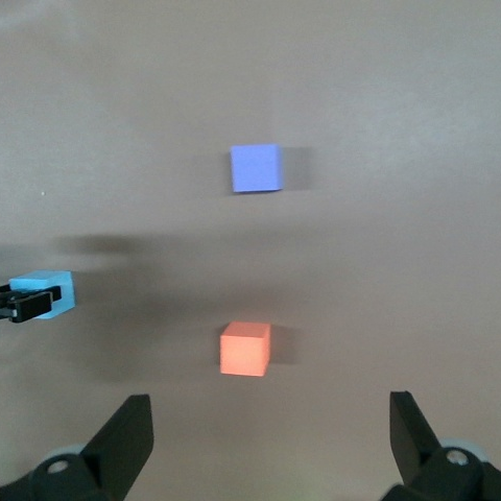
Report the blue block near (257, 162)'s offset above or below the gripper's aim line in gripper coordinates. Go 13.4 cm up.
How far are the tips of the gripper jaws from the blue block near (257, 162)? The gap is 40.8 cm.
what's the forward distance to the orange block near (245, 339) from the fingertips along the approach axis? 40.9 cm along the approach axis.
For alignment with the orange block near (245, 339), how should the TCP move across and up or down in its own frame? Shift 6.0 cm left and 11.5 cm down.
